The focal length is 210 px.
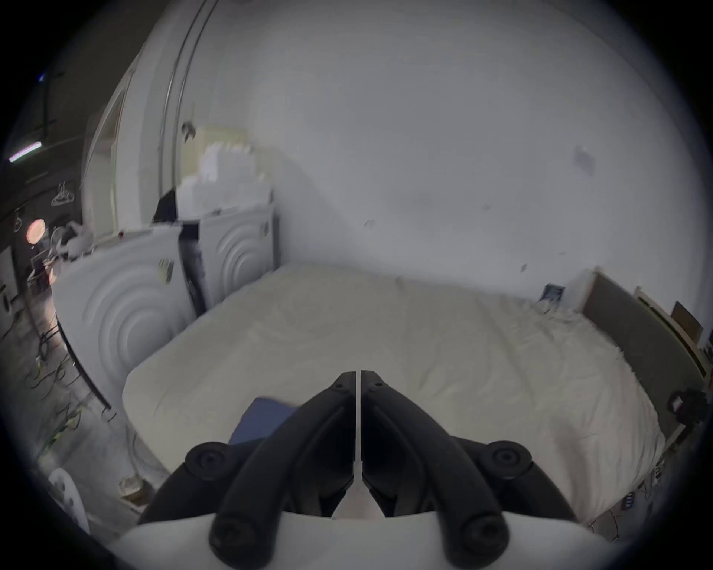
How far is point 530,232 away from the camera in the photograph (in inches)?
36.38

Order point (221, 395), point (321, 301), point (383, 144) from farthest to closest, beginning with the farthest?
point (383, 144) → point (321, 301) → point (221, 395)

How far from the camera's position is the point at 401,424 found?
65mm

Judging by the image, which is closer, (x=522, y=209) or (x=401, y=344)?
(x=401, y=344)

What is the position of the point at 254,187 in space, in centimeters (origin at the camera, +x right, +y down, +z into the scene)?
(-58.5, -56.0, 103.5)

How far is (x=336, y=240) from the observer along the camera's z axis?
1289mm

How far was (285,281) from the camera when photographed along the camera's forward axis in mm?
981

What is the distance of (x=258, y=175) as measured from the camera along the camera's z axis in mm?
1058

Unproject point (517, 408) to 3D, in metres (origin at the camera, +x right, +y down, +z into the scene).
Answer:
(0.433, 0.331, 0.396)

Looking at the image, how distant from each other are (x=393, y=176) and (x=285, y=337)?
96.6 cm

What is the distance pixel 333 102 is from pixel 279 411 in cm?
145.8

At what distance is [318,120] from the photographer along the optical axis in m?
1.006

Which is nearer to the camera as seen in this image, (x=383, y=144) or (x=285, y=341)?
(x=285, y=341)

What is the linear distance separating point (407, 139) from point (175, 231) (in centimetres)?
117.7

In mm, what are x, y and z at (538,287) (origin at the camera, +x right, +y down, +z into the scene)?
(1154, 11, 1017)

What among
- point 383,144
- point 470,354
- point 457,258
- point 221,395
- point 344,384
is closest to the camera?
point 344,384

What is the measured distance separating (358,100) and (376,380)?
1.364m

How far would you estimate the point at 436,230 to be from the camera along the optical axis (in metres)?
1.099

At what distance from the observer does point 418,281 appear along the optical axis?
1101 millimetres

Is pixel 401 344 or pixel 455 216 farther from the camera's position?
pixel 455 216

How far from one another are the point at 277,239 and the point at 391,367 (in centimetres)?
121.2

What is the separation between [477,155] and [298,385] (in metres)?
1.291

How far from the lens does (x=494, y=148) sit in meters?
0.814
